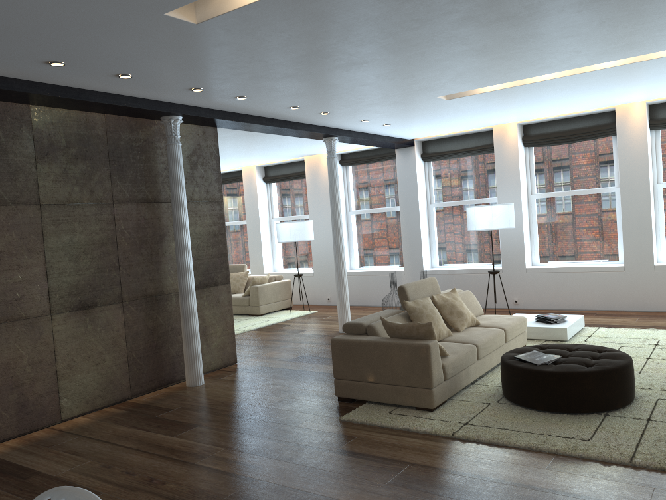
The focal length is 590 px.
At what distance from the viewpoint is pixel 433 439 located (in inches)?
170

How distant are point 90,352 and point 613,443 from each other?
4.57m

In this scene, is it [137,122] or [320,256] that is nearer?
[137,122]

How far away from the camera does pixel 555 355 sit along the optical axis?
16.2 feet

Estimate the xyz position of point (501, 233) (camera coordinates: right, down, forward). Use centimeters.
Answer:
(278, -28, 971)

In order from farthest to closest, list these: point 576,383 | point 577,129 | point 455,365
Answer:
point 577,129 → point 455,365 → point 576,383

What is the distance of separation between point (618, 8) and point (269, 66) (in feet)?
8.84

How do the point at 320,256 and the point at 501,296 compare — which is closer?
the point at 501,296

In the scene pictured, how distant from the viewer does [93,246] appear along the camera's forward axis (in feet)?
18.9

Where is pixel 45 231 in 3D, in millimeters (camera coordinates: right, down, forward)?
(-2618, -166, 5366)

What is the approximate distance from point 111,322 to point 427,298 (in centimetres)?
322

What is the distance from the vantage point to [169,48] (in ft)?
14.2

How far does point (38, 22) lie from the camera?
3.63 m

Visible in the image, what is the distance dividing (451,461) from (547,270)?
6128mm

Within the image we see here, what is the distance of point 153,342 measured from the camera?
6.28 metres

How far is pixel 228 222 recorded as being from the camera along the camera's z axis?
543 inches

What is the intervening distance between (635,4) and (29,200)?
5130 millimetres

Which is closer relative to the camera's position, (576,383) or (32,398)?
(576,383)

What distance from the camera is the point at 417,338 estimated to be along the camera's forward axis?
502 centimetres

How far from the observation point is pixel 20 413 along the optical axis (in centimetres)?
512

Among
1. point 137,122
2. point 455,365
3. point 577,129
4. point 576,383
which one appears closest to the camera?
point 576,383

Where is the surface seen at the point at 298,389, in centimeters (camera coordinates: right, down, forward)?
(-35, 140, 590)

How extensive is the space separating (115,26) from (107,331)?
3158mm
